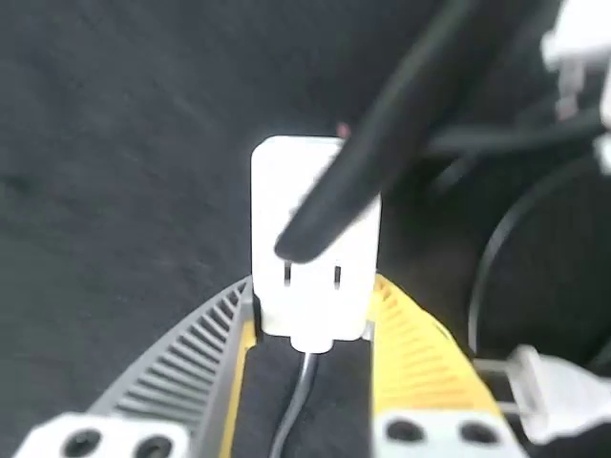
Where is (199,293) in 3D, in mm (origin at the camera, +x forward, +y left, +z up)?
(142, 31, -23)

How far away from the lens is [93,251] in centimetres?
14.1

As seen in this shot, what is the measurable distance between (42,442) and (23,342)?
0.101 metres

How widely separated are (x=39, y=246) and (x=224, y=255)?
61mm

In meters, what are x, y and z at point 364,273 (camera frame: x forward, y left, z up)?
(0.109, -0.017, -0.012)

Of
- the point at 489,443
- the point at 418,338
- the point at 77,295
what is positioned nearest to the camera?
the point at 489,443

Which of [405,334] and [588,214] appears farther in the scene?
[588,214]

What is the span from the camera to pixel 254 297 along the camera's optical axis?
113 mm

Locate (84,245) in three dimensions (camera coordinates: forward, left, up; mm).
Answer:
(141, 68, -7)

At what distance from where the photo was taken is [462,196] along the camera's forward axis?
129mm

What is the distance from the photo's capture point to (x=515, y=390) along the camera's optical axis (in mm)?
132

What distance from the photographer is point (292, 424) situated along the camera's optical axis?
0.498ft

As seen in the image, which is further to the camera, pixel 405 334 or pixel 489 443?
pixel 405 334

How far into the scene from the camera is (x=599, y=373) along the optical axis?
14.0 centimetres

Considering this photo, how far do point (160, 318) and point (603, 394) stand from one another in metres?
0.136

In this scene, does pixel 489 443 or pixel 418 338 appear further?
pixel 418 338

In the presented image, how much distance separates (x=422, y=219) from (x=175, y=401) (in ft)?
0.282

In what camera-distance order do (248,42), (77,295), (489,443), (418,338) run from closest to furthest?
(489,443) < (418,338) < (248,42) < (77,295)

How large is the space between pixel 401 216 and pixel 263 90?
0.182 feet

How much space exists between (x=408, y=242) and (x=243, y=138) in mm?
59

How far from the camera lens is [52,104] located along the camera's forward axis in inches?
5.10

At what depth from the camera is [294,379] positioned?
14.8 centimetres

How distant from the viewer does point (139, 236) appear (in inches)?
5.45
